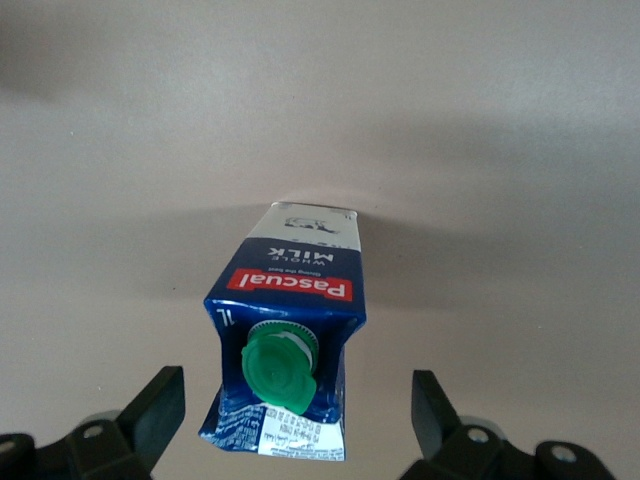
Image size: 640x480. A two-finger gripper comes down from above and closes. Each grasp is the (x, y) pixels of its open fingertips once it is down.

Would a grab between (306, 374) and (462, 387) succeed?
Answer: No

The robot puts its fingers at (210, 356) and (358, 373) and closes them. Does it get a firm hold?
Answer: Yes

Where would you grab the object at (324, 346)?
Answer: [[209, 350], [366, 366]]

